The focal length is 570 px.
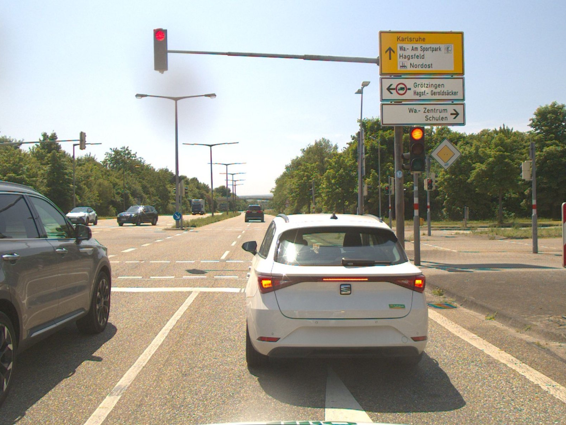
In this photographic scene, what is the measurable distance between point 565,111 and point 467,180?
16.4 m

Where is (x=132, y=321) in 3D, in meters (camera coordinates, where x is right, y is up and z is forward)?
(-2.04, -1.41, 7.77)

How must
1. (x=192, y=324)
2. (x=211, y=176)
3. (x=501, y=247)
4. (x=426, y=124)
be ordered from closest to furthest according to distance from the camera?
(x=192, y=324), (x=426, y=124), (x=501, y=247), (x=211, y=176)

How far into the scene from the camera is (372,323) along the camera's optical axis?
4.73 meters

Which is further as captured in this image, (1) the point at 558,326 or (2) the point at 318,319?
(1) the point at 558,326

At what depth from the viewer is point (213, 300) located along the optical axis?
9502mm

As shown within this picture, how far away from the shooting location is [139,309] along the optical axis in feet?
28.7

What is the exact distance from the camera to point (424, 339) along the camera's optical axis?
16.0ft

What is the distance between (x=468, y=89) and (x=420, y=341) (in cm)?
1366

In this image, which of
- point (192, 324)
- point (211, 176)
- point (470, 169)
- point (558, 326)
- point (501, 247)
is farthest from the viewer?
point (211, 176)

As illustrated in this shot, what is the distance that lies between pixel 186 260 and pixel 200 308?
7.93 meters

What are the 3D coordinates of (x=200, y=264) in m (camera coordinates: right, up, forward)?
(-2.23, -1.34, 15.45)

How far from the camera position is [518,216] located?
57301 millimetres

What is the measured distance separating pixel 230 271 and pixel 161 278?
195 centimetres

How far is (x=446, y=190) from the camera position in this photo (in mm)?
56121

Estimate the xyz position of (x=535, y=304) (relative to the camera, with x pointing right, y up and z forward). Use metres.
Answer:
(3.42, -1.19, 7.77)

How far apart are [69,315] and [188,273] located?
7471 mm

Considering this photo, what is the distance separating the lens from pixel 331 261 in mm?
4855

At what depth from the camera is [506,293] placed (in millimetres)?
9308

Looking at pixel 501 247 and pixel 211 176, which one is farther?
pixel 211 176

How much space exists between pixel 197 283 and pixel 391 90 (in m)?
8.79

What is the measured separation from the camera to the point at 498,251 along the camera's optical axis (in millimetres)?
19550

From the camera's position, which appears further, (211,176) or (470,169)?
(211,176)
